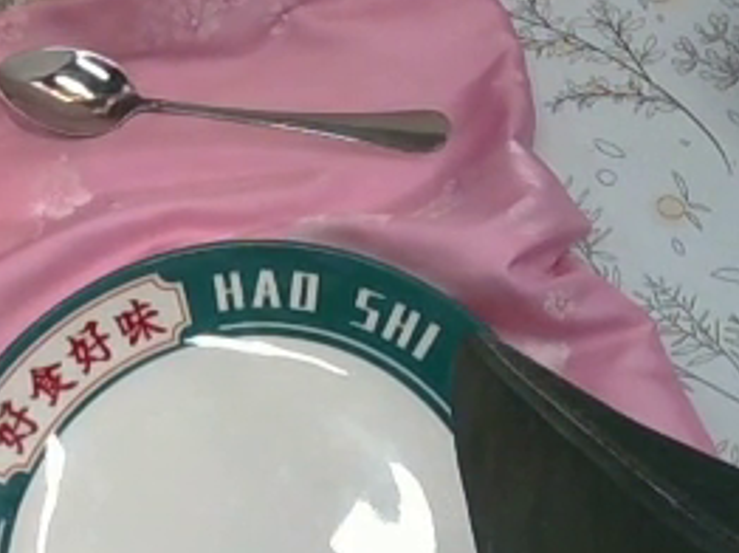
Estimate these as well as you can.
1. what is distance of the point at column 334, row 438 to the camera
Approximately 13.6 in
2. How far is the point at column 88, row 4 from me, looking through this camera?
Approximately 16.1 in
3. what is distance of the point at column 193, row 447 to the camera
Approximately 13.6 in
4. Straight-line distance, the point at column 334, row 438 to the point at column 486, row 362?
Approximately 8.4 in
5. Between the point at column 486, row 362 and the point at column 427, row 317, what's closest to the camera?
The point at column 486, row 362
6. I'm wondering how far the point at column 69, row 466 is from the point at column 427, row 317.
Approximately 4.8 in
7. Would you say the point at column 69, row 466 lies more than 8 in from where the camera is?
Yes
